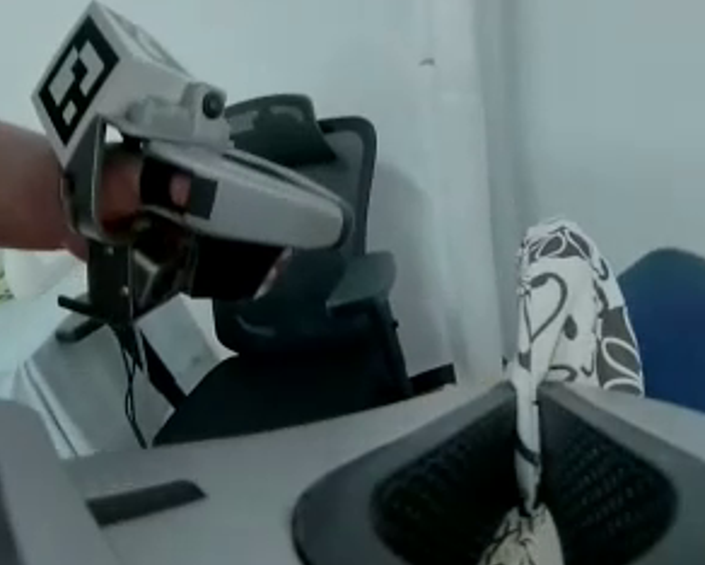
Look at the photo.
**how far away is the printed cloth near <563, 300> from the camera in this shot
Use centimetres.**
10.4 centimetres

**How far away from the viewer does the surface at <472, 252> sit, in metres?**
0.722 metres

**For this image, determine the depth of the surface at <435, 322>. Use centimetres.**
140.0 centimetres

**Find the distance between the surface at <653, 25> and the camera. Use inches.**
11.8 inches

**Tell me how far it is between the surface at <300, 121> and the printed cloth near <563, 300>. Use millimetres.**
897 millimetres

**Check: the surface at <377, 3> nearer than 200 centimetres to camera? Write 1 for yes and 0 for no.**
1

